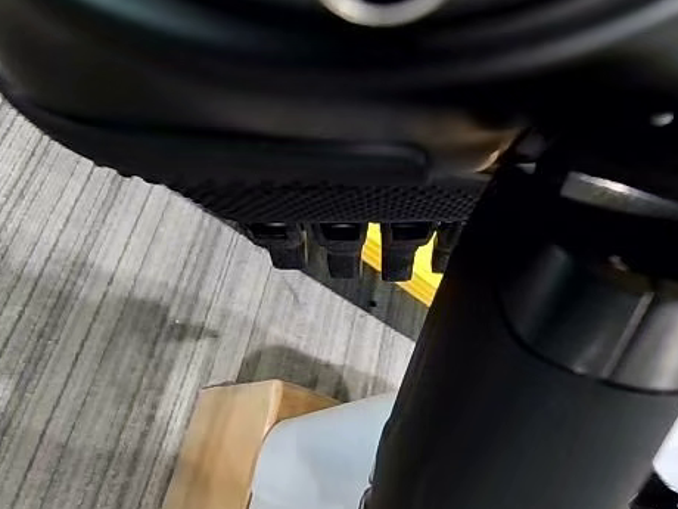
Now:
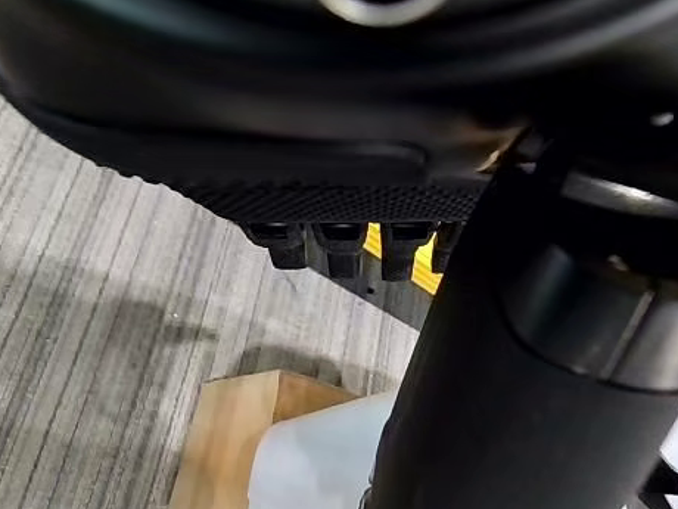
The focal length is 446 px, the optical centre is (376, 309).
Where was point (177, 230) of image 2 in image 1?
[183, 238]
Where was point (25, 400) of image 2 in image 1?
[24, 399]
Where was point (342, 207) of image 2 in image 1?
on the gripper
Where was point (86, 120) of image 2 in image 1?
on the gripper
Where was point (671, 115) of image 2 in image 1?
on the gripper
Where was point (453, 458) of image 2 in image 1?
on the gripper
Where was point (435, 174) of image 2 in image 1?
on the gripper
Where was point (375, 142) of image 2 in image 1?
on the gripper
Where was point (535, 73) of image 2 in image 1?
on the gripper
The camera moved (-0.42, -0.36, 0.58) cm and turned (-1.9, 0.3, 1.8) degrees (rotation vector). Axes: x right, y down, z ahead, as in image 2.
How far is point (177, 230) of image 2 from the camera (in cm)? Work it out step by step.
Match in image 1: (183, 238)
Lens distortion: small
With the camera's turn undone = (183, 238) rotated by (1.9, -0.3, -1.8) degrees = (177, 229)
Shift in y = 229 - 230 = -1 px, too small to triangulate
Estimated depth ≈ 56.0 cm
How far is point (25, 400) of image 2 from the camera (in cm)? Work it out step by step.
Match in image 1: (24, 399)
Lens distortion: small
With the camera's turn undone = (24, 399) rotated by (1.9, -0.3, -1.8) degrees = (25, 395)
Shift in y = 395 - 400 = -5 px, too small to triangulate
Estimated depth ≈ 43.6 cm
